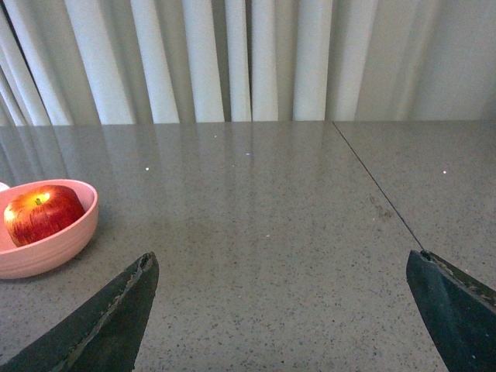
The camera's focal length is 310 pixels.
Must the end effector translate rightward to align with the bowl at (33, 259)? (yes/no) No.
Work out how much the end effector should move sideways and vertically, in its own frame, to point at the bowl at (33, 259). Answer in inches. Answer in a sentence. The alignment correction needed for the bowl at (33, 259) in the tool frame is 7.6 inches left and 4.5 inches down.
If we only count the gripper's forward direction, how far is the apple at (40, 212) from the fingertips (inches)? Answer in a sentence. The remaining forward travel before the fingers are even with the apple at (40, 212) is 6.6 inches.
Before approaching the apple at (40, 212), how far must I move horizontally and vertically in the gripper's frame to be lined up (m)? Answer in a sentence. To center the apple at (40, 212) on the tool axis, the gripper moves 0.208 metres left and 0.097 metres down.
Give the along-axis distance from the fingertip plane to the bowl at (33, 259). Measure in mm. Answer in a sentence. To be level with the bowl at (33, 259), the gripper must still advance 121 millimetres.
